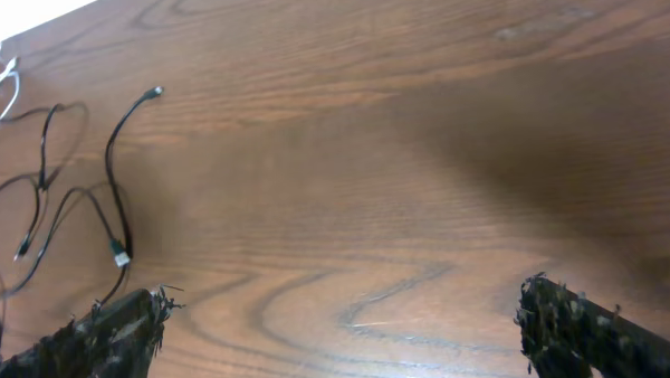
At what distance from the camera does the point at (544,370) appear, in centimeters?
Approx. 8.6 cm.

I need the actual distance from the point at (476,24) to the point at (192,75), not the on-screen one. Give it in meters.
Approx. 0.377 m.

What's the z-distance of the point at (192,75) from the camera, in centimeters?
Approx. 51.3 cm.

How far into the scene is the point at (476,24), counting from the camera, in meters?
Approx. 0.375 m.

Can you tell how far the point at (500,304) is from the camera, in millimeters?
Approx. 293 mm.

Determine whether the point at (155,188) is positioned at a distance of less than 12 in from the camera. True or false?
False.

